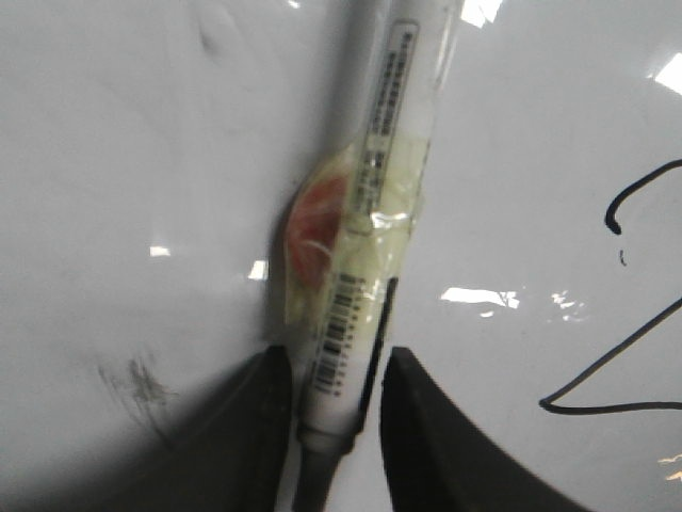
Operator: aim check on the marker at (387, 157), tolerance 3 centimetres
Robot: nope
